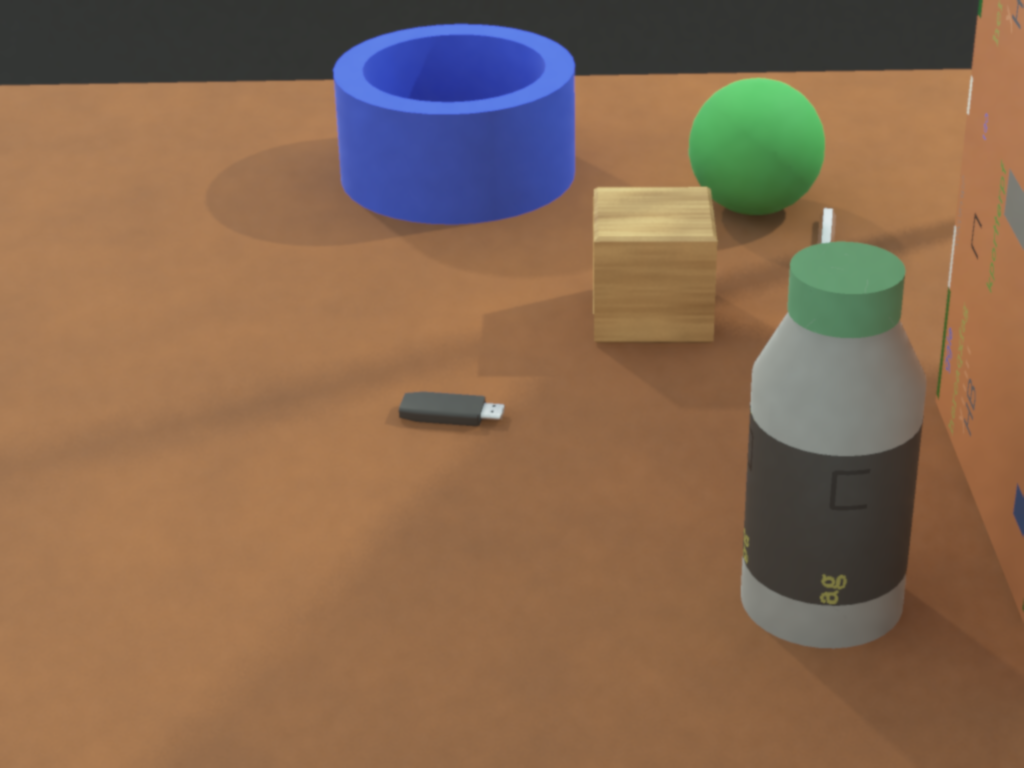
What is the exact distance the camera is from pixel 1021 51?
535mm

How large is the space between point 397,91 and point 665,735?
1.310 ft

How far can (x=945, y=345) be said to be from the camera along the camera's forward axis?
0.635 meters

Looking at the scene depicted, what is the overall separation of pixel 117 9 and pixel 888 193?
0.651m

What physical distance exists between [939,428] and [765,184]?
15.2 centimetres

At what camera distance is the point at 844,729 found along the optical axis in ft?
1.678

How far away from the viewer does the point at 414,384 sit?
0.670 m

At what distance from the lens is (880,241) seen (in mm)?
758

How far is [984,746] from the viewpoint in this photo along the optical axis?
50.5 centimetres

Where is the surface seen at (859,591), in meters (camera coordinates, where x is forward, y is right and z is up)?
(0.531, 0.096, -0.057)

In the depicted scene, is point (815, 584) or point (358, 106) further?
point (358, 106)

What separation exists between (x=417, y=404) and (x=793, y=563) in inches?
6.57

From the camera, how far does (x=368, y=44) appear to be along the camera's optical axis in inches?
32.31

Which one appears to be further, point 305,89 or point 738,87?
point 305,89

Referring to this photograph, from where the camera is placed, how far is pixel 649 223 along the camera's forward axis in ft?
2.226

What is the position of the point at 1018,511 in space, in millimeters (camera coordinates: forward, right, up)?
(550, 145, -37)

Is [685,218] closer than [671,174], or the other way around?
[685,218]
